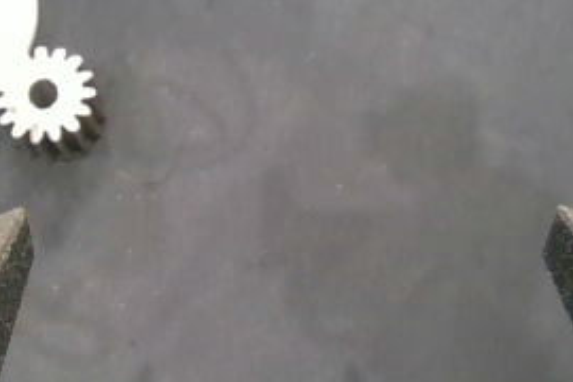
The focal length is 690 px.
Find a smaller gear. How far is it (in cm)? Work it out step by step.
Location: (49, 102)
Edges: (17, 74), (99, 139)
Apparent span = sqrt((99 - 17)**2 + (139 - 74)**2) = 105 px
Real span ~ 5.1 cm
Depth = focal length * real span / apparent span = 690 * 5.1 / 105 = 33.5 cm
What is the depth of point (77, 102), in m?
0.342
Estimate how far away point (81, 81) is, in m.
0.343
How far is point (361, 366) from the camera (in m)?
0.343
